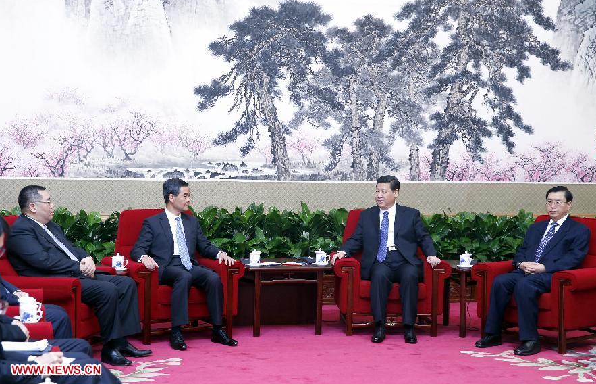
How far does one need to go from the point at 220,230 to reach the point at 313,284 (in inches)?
41.3

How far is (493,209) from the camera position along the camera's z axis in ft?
28.0

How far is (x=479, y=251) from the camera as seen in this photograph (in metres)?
6.41

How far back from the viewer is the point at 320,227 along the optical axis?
243 inches

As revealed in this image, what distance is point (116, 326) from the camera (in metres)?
4.28

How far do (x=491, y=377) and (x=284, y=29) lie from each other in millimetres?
5244

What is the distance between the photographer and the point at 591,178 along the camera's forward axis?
8.82 metres

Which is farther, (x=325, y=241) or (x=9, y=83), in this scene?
(x=9, y=83)

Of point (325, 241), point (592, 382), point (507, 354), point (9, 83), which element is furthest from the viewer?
point (9, 83)

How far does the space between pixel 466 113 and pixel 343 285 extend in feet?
13.7

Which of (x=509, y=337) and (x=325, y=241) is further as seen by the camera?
(x=325, y=241)

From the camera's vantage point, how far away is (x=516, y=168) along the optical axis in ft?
28.3

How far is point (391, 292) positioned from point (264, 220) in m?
1.53

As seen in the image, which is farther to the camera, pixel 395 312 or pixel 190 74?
pixel 190 74

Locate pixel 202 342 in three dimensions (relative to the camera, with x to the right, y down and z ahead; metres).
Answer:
(-0.70, 1.10, 4.91)

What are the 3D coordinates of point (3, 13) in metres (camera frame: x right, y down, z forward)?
(-3.26, -1.96, 7.39)

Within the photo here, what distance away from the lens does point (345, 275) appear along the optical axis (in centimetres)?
509

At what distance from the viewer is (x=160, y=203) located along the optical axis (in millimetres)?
7817

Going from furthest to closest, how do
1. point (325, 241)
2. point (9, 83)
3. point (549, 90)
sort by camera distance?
point (549, 90)
point (9, 83)
point (325, 241)

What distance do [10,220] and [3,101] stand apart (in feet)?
11.3

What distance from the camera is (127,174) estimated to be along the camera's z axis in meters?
7.74

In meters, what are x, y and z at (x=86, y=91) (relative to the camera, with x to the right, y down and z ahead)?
(-2.39, -1.13, 7.56)

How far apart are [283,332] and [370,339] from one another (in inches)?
27.4
